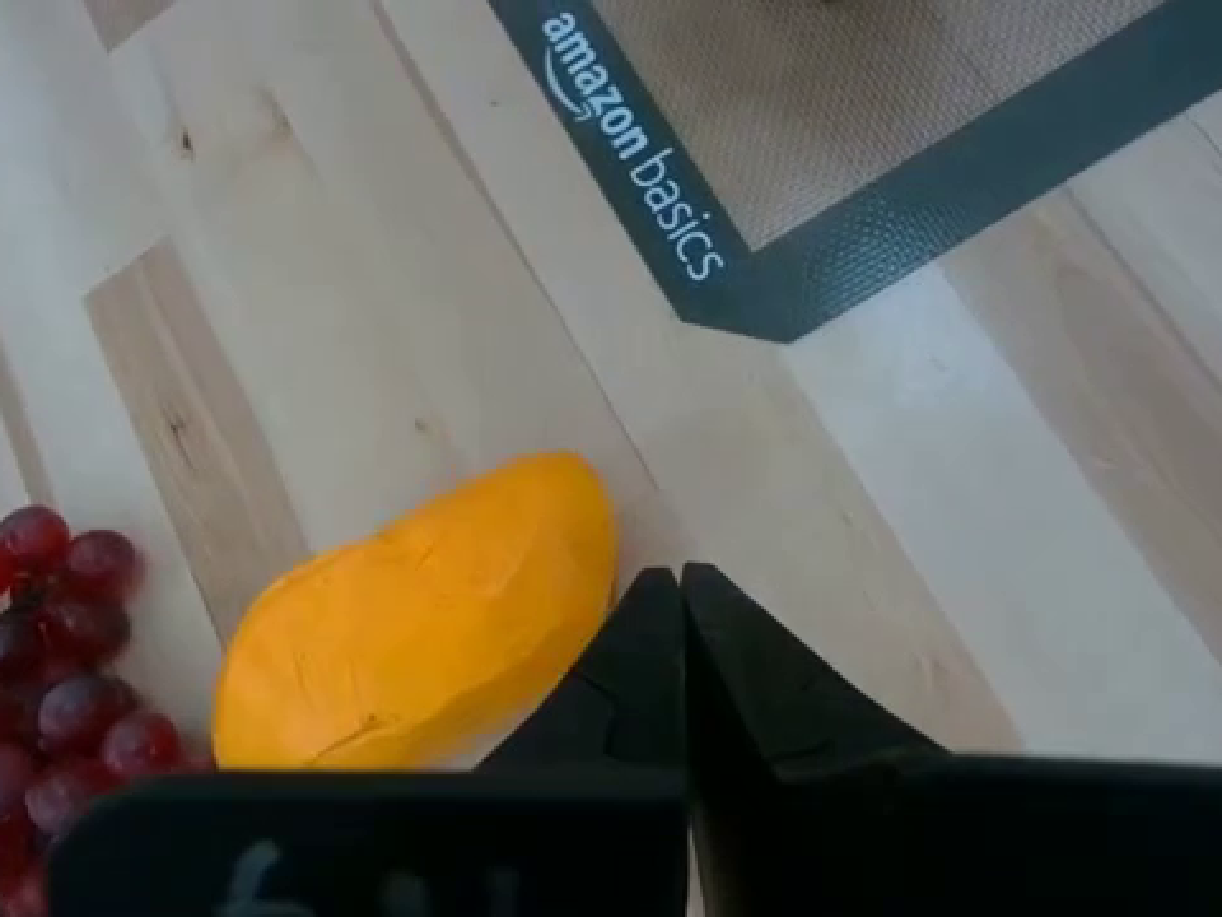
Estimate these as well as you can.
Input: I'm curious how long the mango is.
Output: Around 10.3cm long.
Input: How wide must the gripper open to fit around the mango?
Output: That'd be about 5.2cm.
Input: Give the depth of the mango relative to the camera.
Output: I'd say 17.5cm.
